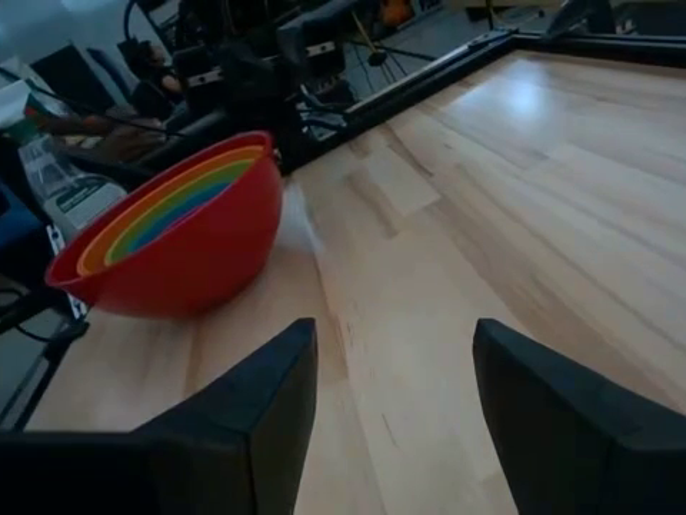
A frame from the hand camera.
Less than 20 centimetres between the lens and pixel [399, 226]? no
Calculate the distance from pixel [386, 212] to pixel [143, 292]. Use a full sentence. A straight line from pixel [386, 212] to pixel [143, 292] would be 24.0 centimetres long.
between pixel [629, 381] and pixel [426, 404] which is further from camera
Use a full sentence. Comparing how far pixel [629, 381] and pixel [426, 404] are from the camera, the farther is pixel [426, 404].
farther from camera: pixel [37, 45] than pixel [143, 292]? yes
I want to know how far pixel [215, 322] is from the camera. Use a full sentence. Pixel [215, 322] appears at a camera distance of 45.7 centimetres.
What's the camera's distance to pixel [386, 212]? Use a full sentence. By my estimate, pixel [386, 212] is 47.2 centimetres from the camera.
